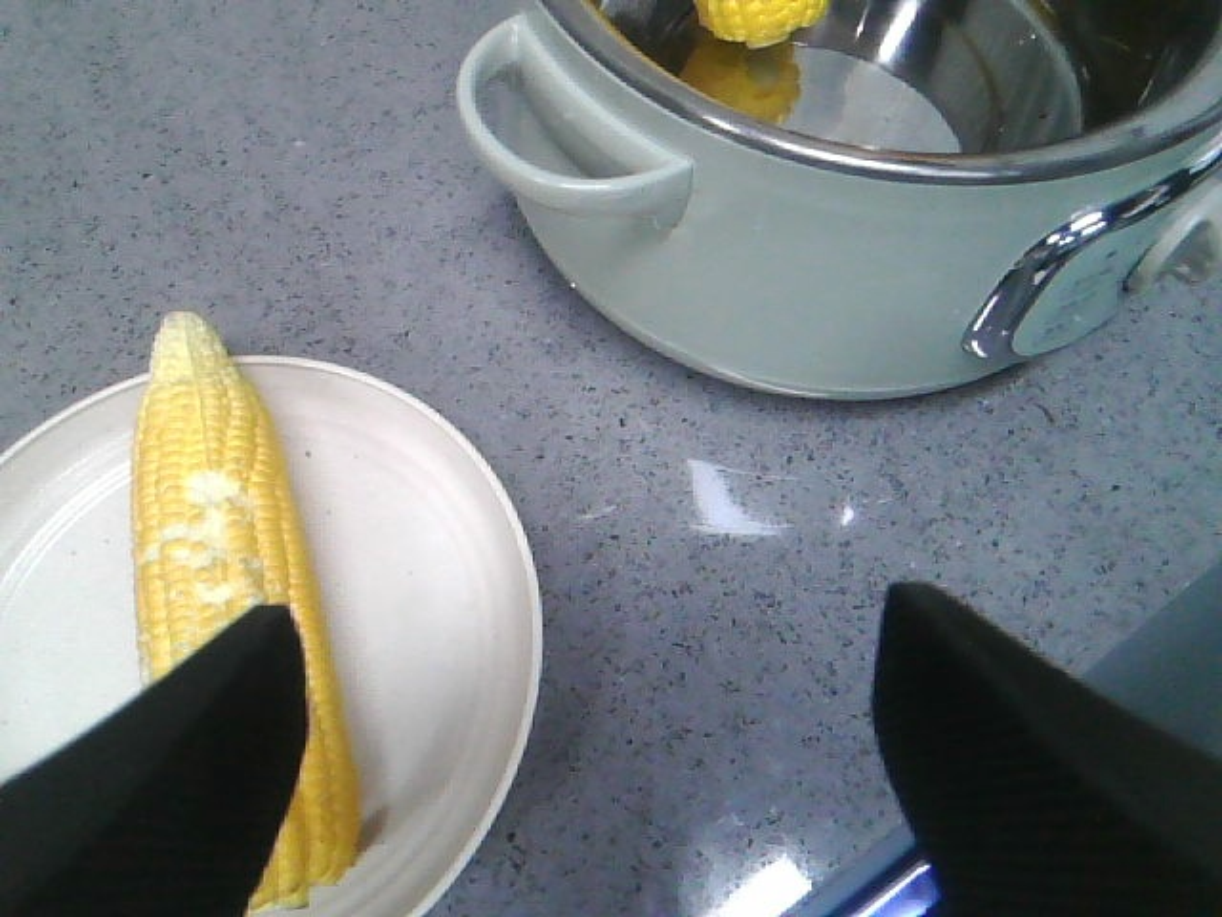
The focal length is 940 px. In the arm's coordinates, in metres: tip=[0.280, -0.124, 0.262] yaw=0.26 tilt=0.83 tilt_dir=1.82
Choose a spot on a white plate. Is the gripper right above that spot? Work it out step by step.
White plate: at (430, 575)
Going straight down, the gripper lands at: (565, 781)
Gap right in the image ≈ -0.046 m
Gap up in the image ≈ 0.064 m
Image right, in the arm's axes = (cos(yaw), sin(yaw)) = (cos(0.26), sin(0.26)) = (0.966, 0.257)
Image up, in the arm's axes = (-sin(yaw), cos(yaw)) = (-0.257, 0.966)
Move = gap right × image right + gap up × image up = -0.046 × (0.966, 0.257) + 0.064 × (-0.257, 0.966) = (-0.061, 0.050) m
Goal = tip + move = (0.280, -0.124) + (-0.061, 0.050) = (0.219, -0.074) m
Length of the move = √((-0.061)² + 0.050²) = 0.079 m
Lined up (within 0.02 m)? 0.079 ≥ 0.02, so no
